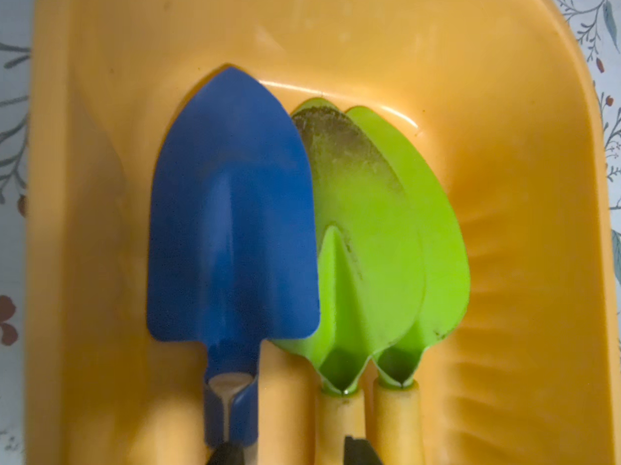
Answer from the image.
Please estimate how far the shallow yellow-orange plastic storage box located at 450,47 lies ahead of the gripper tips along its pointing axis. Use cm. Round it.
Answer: About 9 centimeters
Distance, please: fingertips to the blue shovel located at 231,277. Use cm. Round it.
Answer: About 5 centimeters
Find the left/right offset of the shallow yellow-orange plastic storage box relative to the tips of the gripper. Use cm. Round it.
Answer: Right by 6 centimeters
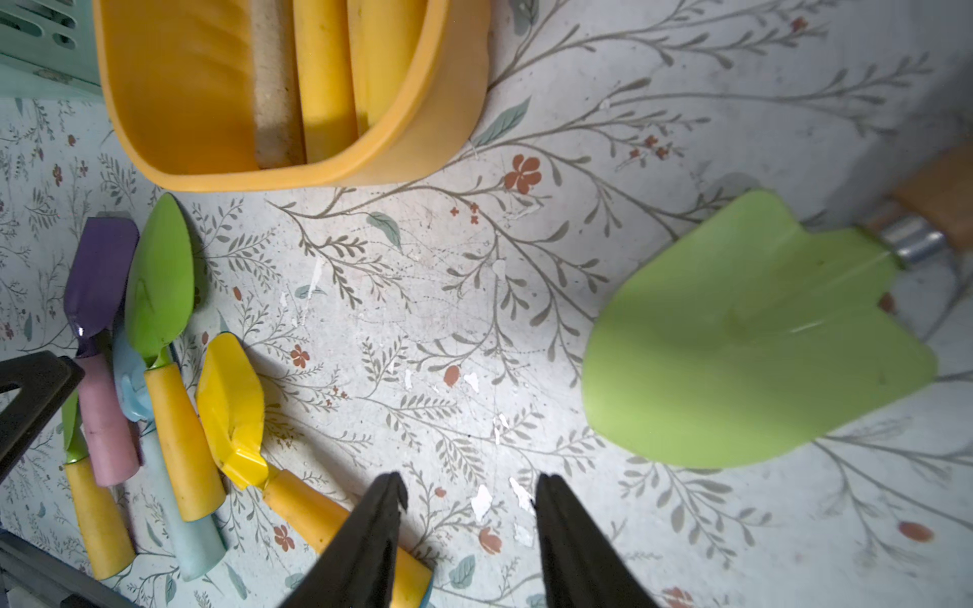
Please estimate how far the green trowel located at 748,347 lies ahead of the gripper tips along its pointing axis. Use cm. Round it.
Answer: About 4 centimeters
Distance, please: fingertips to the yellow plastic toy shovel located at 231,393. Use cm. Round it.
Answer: About 18 centimeters
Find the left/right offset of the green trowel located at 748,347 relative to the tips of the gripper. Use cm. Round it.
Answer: Right by 10 centimeters
